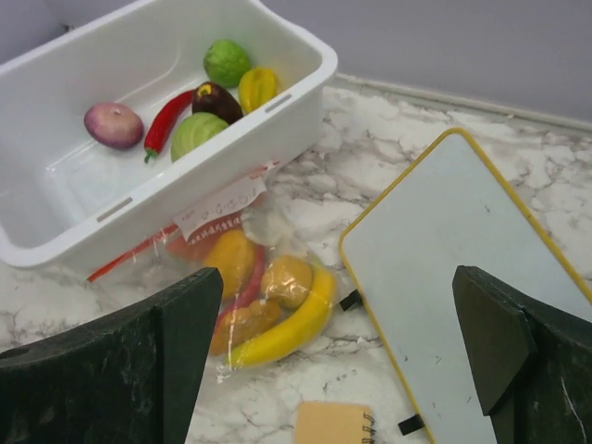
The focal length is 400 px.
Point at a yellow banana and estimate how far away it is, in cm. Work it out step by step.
Position in the image: (289, 335)
Opposite edges: (252, 365), (334, 281)
Size in pixels = sqrt((334 - 252)^2 + (365 - 281)^2) = 117 px
Physical size: about 12.9 cm
Distance = focal length * physical size / size in pixels = 400 * 12.9 / 117 = 44.1 cm
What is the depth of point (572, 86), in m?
0.59
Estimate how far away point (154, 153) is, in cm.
60.0
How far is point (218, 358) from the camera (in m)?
0.45
